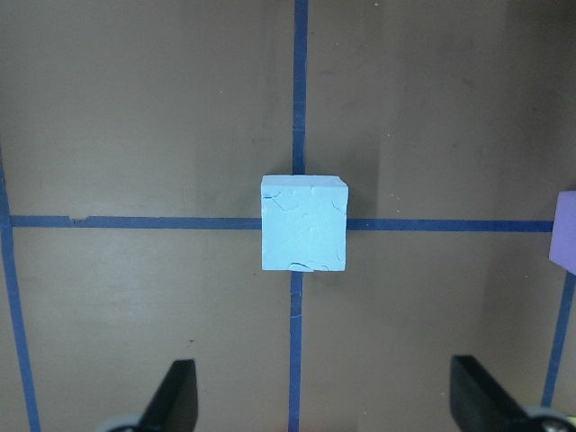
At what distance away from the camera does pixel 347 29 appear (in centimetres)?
31.2

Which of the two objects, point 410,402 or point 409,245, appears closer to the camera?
point 409,245

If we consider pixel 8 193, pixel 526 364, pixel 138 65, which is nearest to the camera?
pixel 138 65

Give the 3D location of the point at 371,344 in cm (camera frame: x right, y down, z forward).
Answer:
(7.3, 11.5, 37.4)

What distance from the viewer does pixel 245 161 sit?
335 millimetres

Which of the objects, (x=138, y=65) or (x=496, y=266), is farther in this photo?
(x=496, y=266)

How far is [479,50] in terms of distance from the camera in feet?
1.034

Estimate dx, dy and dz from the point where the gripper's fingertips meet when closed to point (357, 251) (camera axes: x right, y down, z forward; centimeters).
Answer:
(4.6, -2.8, 19.3)

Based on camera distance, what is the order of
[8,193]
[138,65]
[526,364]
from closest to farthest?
[138,65] < [8,193] < [526,364]

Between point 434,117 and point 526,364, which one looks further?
point 526,364

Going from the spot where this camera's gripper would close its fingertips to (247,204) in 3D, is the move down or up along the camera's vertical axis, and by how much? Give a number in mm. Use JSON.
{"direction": "up", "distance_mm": 67}

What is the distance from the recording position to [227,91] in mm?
322

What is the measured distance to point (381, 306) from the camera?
365 mm

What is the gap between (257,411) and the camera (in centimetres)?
39.0

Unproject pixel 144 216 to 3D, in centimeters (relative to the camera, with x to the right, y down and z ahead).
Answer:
(-12.0, 0.0, 34.5)

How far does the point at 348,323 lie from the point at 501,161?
0.607ft

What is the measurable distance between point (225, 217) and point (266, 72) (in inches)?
4.69

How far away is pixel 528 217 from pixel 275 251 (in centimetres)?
21.7

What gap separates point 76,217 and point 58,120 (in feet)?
0.258

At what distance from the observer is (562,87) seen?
0.322 meters

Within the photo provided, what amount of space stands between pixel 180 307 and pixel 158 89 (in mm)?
182

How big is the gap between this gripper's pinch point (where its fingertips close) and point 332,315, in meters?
0.211

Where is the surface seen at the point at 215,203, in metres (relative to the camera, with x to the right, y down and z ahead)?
(-0.061, -0.010, 0.343)

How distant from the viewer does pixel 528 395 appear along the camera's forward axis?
1.271ft

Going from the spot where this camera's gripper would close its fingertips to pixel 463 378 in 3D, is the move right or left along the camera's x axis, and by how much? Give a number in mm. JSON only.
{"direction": "right", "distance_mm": 44}

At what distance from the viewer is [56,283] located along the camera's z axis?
35.9 centimetres

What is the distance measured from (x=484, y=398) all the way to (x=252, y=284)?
10.14 inches
